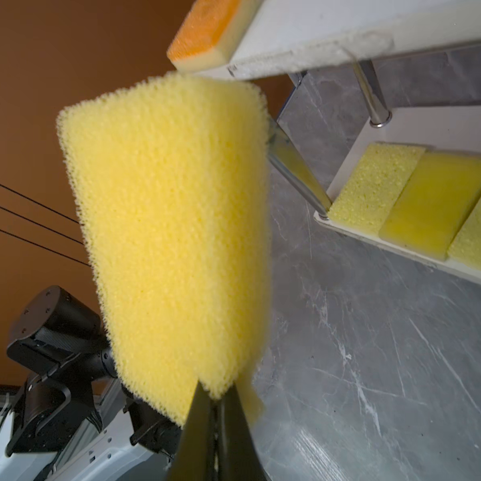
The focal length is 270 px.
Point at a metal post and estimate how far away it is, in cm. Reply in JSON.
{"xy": [378, 111], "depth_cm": 40.3}
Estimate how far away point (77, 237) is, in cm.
58.6
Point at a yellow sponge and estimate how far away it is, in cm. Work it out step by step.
Pixel: (165, 146)
Opposite edges: (154, 78), (215, 398)
Apparent size = √((215 - 154)² + (398 - 78)²) = 326 px
True size ≈ 8.7 cm
Distance from the camera = focal length · true size / apparent size = 270 · 8.7 / 326 = 7.2 cm
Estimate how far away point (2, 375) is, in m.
0.59
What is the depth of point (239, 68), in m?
0.20
